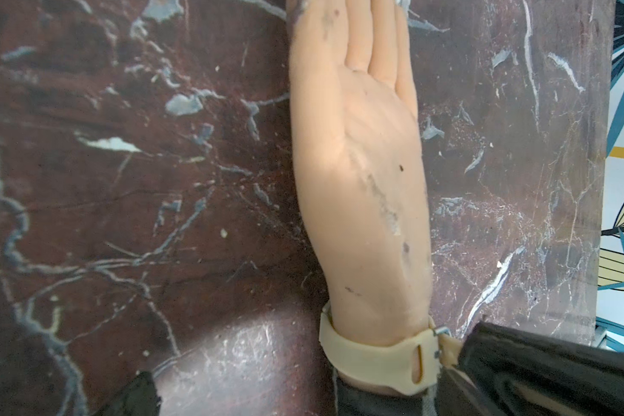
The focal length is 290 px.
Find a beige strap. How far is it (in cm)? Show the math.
Position in the image: (374, 365)
Edges: (320, 342), (438, 359)
Apparent size = √((438 − 320)² + (359 − 342)²) = 119 px
Physical size ≈ 4.8 cm
Distance from the camera = focal length × physical size ÷ apparent size = 290 × 4.8 ÷ 119 = 11.7 cm
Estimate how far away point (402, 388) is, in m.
0.107
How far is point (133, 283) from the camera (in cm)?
10.1
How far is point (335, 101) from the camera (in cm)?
9.0
